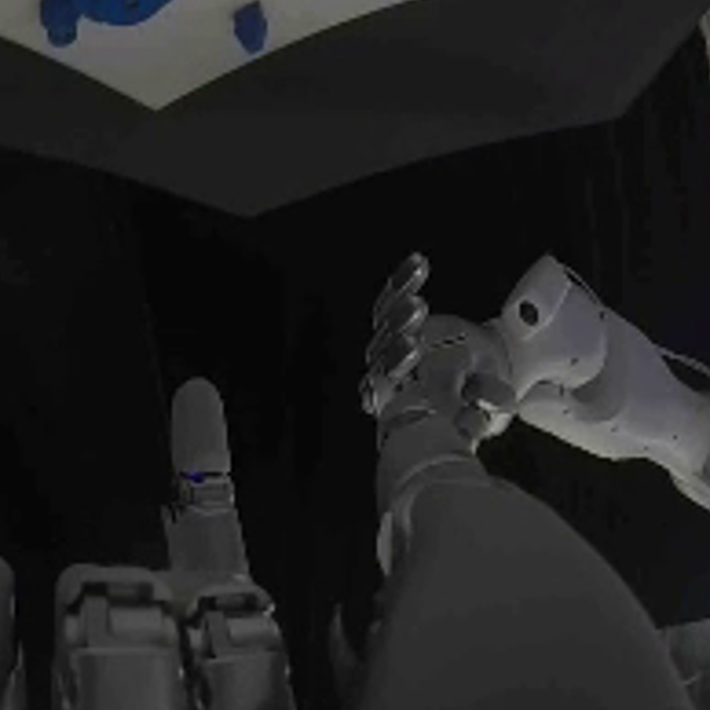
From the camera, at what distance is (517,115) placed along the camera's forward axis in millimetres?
625

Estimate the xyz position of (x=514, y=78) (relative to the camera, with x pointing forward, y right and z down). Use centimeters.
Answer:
(51.5, 17.3, -24.8)

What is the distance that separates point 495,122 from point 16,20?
566 mm

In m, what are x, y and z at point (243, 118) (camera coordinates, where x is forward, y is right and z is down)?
(0.474, -0.105, -0.192)

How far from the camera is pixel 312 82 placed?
0.445 m

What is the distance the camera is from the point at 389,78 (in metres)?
0.472

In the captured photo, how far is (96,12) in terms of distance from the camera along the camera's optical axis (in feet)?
0.755

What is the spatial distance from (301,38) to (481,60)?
0.193 metres

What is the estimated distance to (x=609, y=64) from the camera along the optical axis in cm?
48.8

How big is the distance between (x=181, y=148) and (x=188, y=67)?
0.494 feet

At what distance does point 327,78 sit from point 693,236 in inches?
50.46

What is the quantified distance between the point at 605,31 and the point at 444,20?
0.545 feet

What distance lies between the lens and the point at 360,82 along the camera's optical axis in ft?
1.537

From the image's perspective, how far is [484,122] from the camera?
640 millimetres

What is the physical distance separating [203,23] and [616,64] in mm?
427

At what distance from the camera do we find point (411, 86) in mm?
500

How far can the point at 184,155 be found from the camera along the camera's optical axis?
20.14 inches

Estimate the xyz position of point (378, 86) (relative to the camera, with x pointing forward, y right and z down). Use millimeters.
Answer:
(483, 26, -217)
